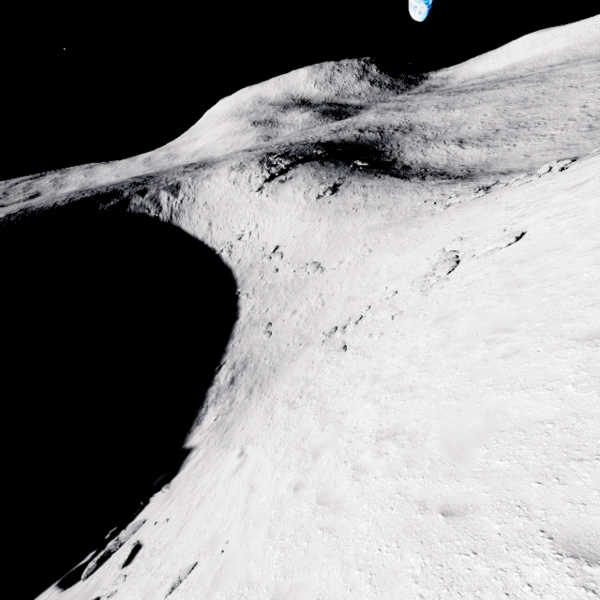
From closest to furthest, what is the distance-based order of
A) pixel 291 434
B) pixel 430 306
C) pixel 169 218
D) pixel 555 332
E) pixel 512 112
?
pixel 555 332
pixel 291 434
pixel 430 306
pixel 169 218
pixel 512 112

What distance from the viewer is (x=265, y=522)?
8414 millimetres

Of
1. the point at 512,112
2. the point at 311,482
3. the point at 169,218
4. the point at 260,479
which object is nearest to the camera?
the point at 311,482

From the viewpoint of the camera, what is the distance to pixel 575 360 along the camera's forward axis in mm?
5488

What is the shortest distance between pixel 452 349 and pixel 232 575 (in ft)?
27.9

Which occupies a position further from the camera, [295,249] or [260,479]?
[295,249]

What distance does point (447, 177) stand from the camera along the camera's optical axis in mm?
43000

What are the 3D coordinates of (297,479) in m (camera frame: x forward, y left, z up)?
(9.38, 0.07, -5.62)

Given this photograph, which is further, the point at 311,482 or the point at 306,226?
the point at 306,226

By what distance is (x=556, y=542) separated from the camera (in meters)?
3.33

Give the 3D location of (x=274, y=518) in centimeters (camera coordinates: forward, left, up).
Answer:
(827, 71, -603)

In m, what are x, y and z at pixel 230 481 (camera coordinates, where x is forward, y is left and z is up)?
(12.99, 3.02, -7.86)

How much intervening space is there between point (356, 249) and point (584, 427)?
1233 inches

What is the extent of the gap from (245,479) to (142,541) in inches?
200

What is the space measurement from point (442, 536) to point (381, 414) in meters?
4.86

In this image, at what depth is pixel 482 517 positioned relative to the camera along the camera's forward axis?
4.18 metres

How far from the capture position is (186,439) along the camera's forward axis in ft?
66.6

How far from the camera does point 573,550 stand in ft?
10.4

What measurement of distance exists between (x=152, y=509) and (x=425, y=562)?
1496 centimetres

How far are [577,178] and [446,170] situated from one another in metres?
38.0

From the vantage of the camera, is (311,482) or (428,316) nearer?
(311,482)

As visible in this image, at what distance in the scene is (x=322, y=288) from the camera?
3231 centimetres

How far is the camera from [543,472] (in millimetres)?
4117
